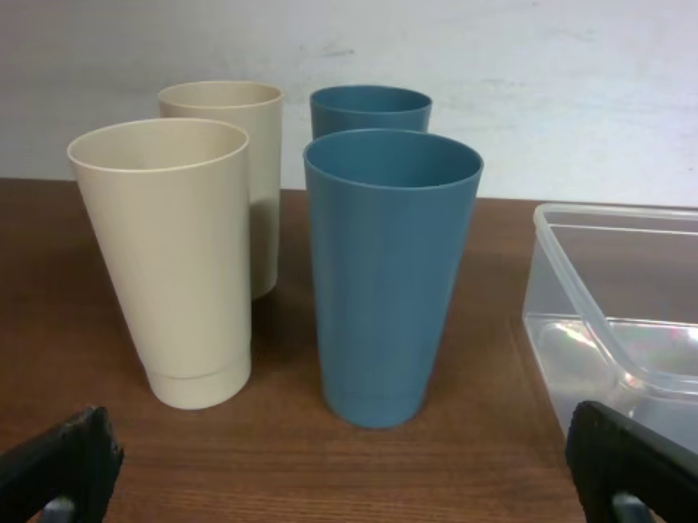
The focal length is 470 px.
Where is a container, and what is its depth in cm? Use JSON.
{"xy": [668, 305], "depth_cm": 38.3}
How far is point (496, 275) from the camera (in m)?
0.46
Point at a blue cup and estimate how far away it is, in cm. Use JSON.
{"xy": [377, 220], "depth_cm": 21.0}
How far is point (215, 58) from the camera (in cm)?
55.1
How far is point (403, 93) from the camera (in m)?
0.36
